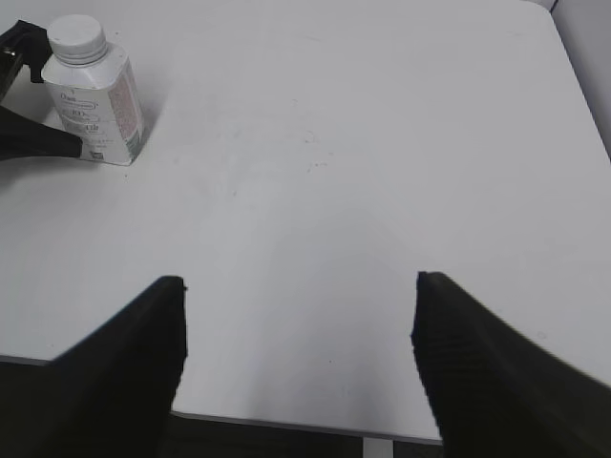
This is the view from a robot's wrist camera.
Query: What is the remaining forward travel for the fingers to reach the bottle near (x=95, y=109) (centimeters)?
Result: approx. 29.1 centimeters
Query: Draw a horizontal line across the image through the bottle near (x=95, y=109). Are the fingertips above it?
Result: no
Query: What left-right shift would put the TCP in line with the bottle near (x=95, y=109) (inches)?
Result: left: 6.4 inches
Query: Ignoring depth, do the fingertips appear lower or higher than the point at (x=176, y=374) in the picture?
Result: higher
